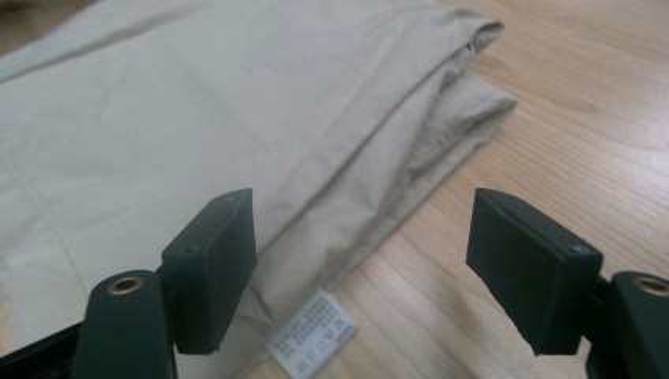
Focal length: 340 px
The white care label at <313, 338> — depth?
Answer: Estimated at 11.0 centimeters.
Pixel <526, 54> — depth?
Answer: Estimated at 18.5 centimeters.
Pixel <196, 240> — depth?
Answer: Estimated at 6.8 centimeters.
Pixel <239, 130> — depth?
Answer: Estimated at 13.8 centimeters.
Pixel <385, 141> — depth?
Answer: Estimated at 12.3 centimeters.
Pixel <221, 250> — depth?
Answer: Estimated at 7.1 centimeters.
